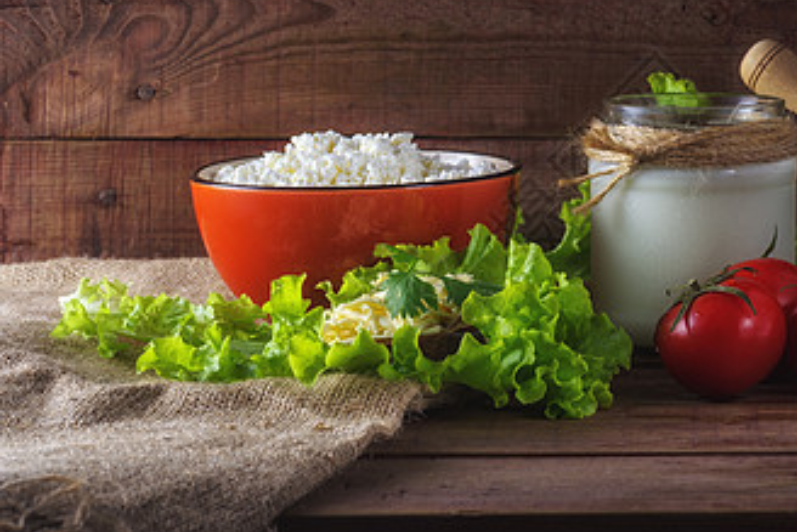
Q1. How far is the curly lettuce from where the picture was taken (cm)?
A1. 85.2

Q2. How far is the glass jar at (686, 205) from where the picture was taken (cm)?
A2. 94.0

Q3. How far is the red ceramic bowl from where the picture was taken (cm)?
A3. 95.8

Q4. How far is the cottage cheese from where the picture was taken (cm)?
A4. 97.6

